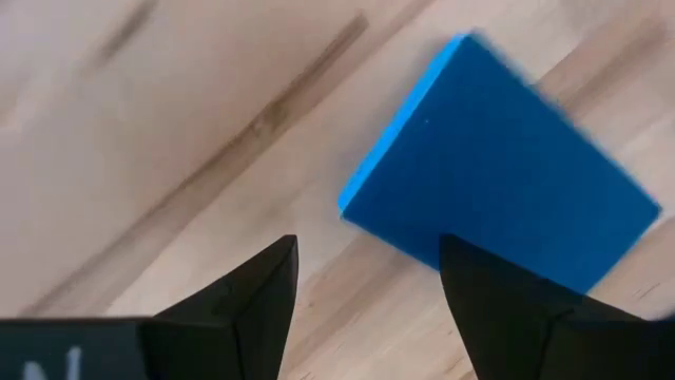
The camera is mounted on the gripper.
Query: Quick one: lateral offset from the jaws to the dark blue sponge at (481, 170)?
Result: right 1.3 in
